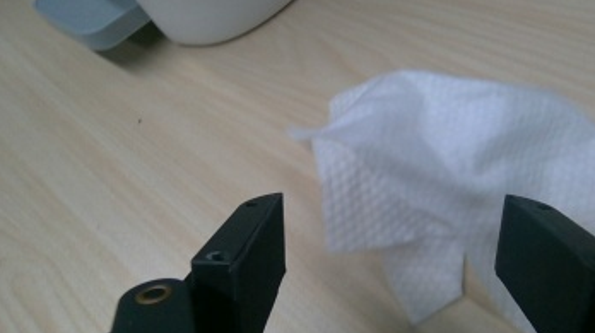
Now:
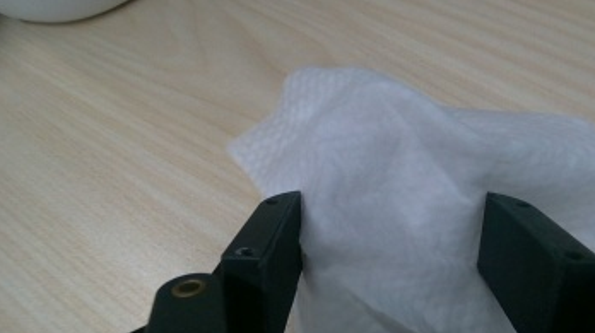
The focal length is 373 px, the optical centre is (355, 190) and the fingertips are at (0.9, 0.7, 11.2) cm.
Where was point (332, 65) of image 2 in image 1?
[390, 69]
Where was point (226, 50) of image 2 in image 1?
[317, 59]
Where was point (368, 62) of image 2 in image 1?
[416, 65]
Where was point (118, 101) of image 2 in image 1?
[244, 92]
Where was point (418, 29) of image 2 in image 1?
[452, 44]
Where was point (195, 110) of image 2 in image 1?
[296, 96]
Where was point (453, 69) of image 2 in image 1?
[477, 68]
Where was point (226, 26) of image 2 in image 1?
[317, 44]
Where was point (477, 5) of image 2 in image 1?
[495, 27]
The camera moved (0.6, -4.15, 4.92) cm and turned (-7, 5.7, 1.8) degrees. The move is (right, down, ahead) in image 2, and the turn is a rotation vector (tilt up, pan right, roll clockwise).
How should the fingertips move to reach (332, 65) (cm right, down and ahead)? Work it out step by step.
Match in image 1: (390, 69)
Lens distortion: small
With the camera's turn undone = (390, 69) rotated by (7, -5.7, -1.8) degrees = (349, 16)
Parallax in y = 16 - 65 = -49 px
Pixels from centre = 16 - 190 = -174 px
Depth = (focal length · move down - pixels from centre · move ahead) / parallax = (373 · (-4.15) - (-174) · 4.92) / (-49) = (-1547.95 - (-856.08)) / (-49) = -691.87 / (-49) = 14.1 cm
Right of the camera = (x - centre x) · depth / focal length = (332 - 355) · 14.1 / 373 = -0.9 cm
Down from the camera = (y - centre y) · depth / focal length = (65 - 190) · 14.1 / 373 = -4.7 cm
From the fingertips = (right, down, depth) - fingertips = (-0.9, -4.7, 14.1) - (0.9, 0.7, 11.2) = (-1.8, -5.4, 2.9) cm
Between the fingers? no
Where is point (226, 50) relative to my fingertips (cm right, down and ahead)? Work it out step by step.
Match in image 1: (317, 59)
Lens distortion: small
With the camera's turn undone = (317, 59) rotated by (7, -5.7, -1.8) degrees = (271, 5)
Parallax in x = 271 - 226 = 45 px
Pixels from centre = 271 - 355 = -84 px
Depth = (focal length · move right - pixels from centre · move ahead) / parallax = (373 · 0.6 - (-84) · 4.92) / 45 = (223.8 - (-413.28)) / 45 = 637.08 / 45 = 14.2 cm
Right of the camera = (x - centre x) · depth / focal length = (226 - 355) · 14.2 / 373 = -4.9 cm
Down from the camera = (y - centre y) · depth / focal length = (50 - 190) · 14.2 / 373 = -5.3 cm
From the fingertips = (right, down, depth) - fingertips = (-4.9, -5.3, 14.2) - (0.9, 0.7, 11.2) = (-5.8, -6.0, 3.0) cm
Between the fingers? no
